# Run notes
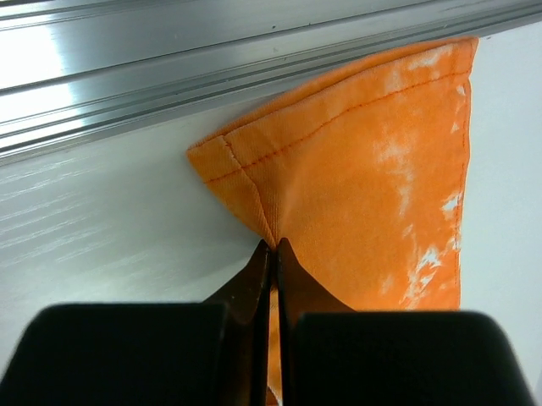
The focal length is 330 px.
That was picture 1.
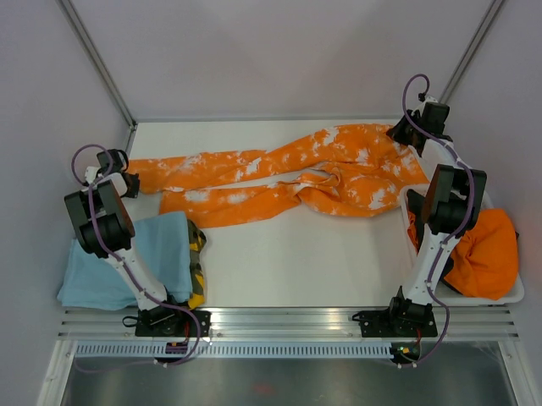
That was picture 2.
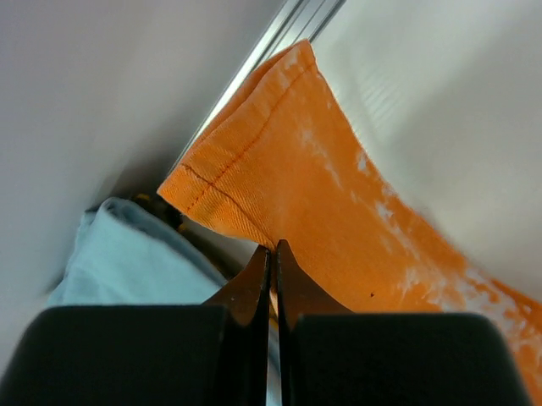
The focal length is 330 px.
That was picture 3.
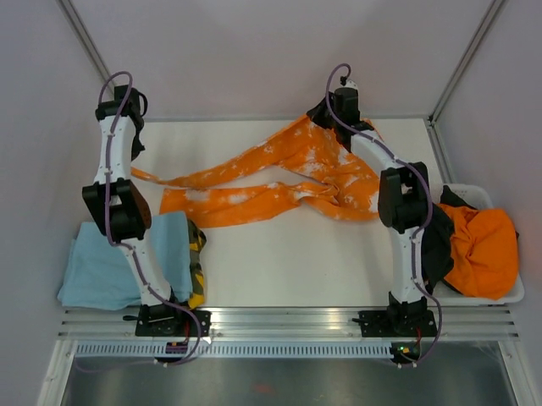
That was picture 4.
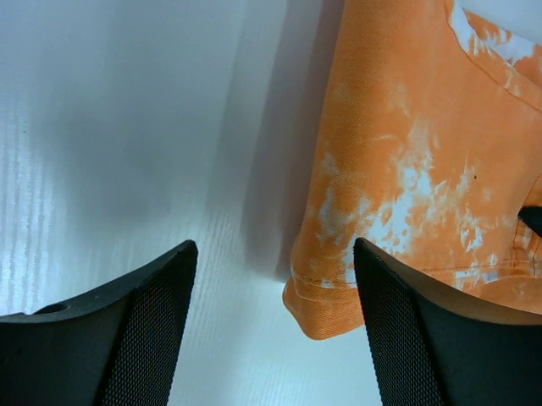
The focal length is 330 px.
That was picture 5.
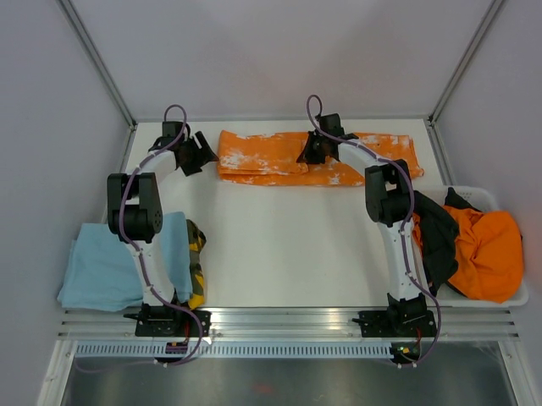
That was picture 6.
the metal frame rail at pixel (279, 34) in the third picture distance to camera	305 millimetres
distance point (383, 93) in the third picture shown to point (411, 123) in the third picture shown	32 millimetres
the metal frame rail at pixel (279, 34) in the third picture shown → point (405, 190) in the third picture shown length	181 millimetres
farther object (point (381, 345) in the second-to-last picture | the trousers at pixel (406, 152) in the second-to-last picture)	the trousers at pixel (406, 152) in the second-to-last picture
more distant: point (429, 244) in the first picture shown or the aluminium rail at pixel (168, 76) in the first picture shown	point (429, 244) in the first picture shown
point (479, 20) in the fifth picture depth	226 millimetres
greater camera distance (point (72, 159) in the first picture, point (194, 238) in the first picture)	point (194, 238) in the first picture
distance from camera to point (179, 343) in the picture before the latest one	124 millimetres
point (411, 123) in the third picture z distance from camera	258 millimetres
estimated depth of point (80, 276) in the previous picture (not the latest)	153 millimetres
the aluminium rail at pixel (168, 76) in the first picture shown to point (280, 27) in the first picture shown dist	48 millimetres
